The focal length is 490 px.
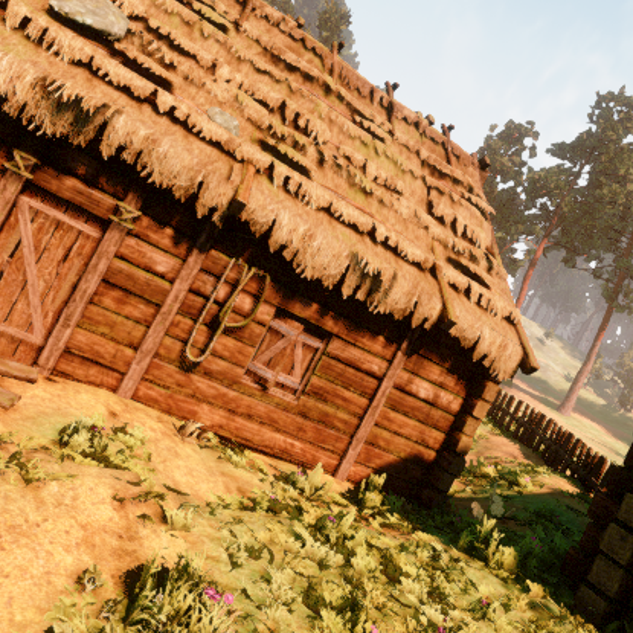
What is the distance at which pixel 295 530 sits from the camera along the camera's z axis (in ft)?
16.4

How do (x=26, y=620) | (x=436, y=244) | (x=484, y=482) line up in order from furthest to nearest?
1. (x=484, y=482)
2. (x=436, y=244)
3. (x=26, y=620)

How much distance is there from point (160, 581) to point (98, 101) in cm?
528

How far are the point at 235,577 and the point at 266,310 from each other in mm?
4291

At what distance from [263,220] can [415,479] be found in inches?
227

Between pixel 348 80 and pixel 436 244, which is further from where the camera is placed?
pixel 348 80

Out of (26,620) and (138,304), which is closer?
(26,620)

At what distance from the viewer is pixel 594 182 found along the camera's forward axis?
53359 millimetres

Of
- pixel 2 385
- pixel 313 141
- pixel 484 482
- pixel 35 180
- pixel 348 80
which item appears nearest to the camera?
pixel 2 385

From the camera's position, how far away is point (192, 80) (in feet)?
24.1

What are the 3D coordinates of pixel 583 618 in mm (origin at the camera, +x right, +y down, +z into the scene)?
(2815, 3145, 5704)

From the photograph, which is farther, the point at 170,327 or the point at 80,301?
the point at 170,327

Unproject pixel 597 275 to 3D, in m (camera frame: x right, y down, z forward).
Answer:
(33.32, -5.21, 59.03)

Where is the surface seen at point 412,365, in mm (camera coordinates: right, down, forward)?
(1718, 827, 9024)

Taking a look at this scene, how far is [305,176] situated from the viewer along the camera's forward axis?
7.94 meters

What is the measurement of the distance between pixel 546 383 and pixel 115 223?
79.4 meters

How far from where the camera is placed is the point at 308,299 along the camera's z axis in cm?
798

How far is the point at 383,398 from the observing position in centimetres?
885

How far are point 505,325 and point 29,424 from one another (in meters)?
8.01

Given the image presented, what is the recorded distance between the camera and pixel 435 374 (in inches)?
364

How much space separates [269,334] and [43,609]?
17.4 feet

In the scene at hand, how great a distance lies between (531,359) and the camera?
9.20 meters

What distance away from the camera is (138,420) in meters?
6.69
